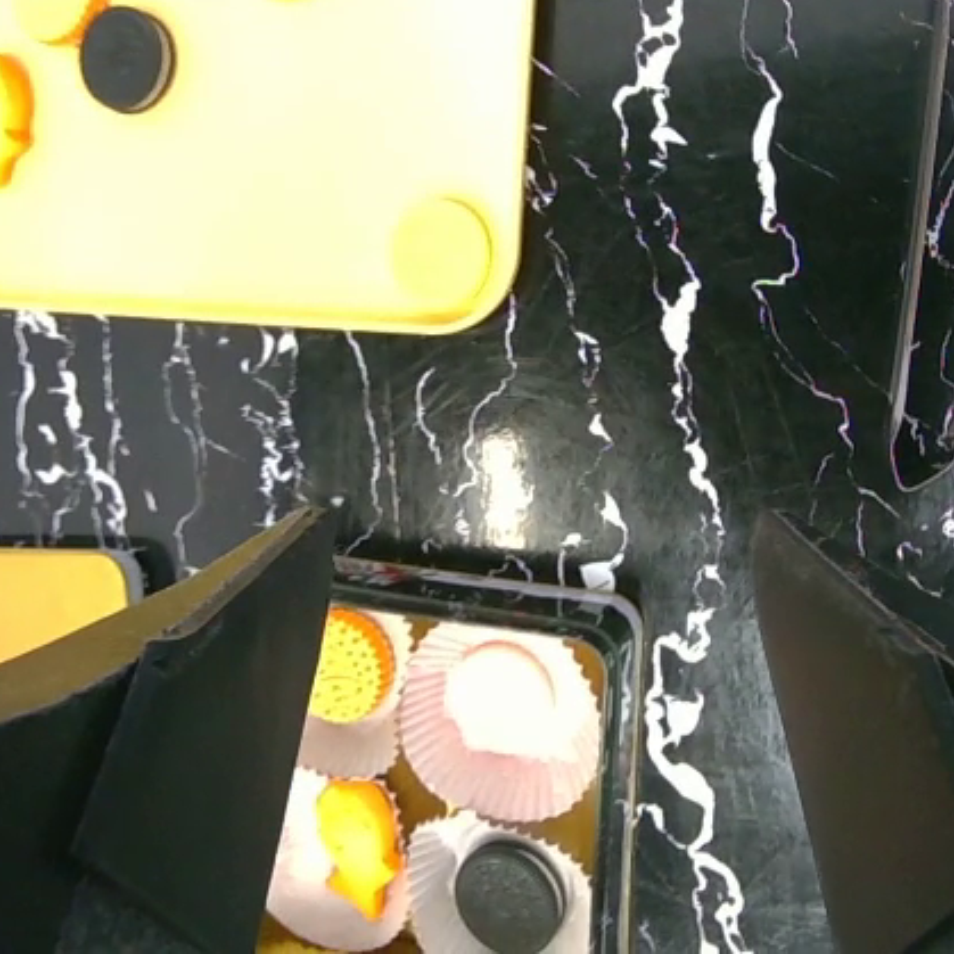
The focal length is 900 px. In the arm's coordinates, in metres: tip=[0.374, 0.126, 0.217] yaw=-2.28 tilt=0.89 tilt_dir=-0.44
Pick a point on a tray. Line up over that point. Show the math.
Tray: at (267, 203)
Where the gripper would land: (712, 456)
Error right in the picture ≈ -0.192 m
Error up in the picture ≈ 0.110 m
Picture right, in the arm's axes = (cos(yaw), sin(yaw)) = (cos(-2.28), sin(-2.28)) = (-0.651, -0.759)
Picture up, in the arm's axes = (-sin(yaw), cos(yaw)) = (0.759, -0.651)
Move = error right * picture right + error up * picture up = -0.192 * (-0.651, -0.759) + 0.110 * (0.759, -0.651) = (0.208, 0.074) m
Goal = tip + move = (0.374, 0.126) + (0.208, 0.074) = (0.582, 0.200) m
Distance to move = sqrt(0.208^2 + 0.074^2) = 0.221 m
Lined up before the move (within 0.02 m)? 0.221 >= 0.02, so no
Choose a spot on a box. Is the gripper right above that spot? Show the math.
Box: at (613, 772)
Where the gripper would land: (712, 456)
Error right in the picture ≈ -0.029 m
Error up in the picture ≈ -0.111 m
Picture right, in the arm's axes = (cos(yaw), sin(yaw)) = (cos(-2.28), sin(-2.28)) = (-0.651, -0.759)
Picture up, in the arm's axes = (-sin(yaw), cos(yaw)) = (0.759, -0.651)
Move = error right * picture right + error up * picture up = -0.029 * (-0.651, -0.759) + (-0.111) * (0.759, -0.651) = (-0.065, 0.094) m
Goal = tip + move = (0.374, 0.126) + (-0.065, 0.094) = (0.309, 0.220) m
Distance to move = sqrt((-0.065)^2 + 0.094^2) = 0.114 m
Lined up (within 0.02 m)? 0.114 >= 0.02, so no
